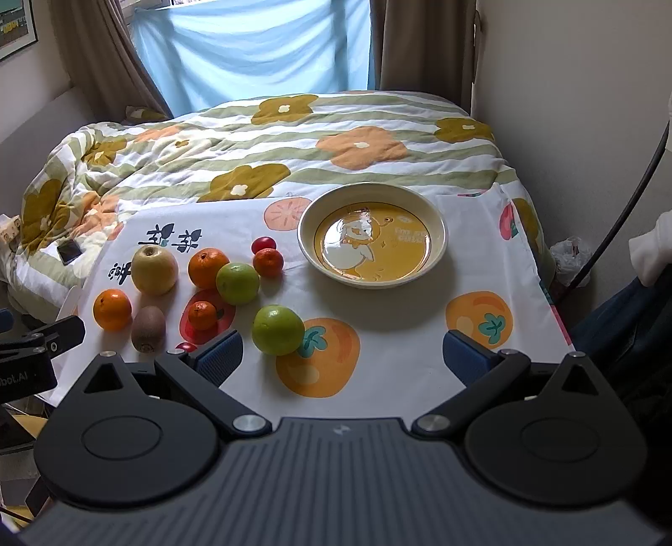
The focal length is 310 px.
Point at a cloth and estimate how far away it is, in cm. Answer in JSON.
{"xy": [423, 40], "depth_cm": 120.1}
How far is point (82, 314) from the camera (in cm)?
37.2
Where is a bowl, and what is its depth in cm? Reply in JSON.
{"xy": [367, 234], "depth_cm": 44.9}
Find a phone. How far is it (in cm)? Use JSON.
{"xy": [73, 251], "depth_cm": 75.0}
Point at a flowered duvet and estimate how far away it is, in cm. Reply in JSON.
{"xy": [281, 145], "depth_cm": 101.4}
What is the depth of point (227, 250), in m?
0.45
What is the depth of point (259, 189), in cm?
85.5
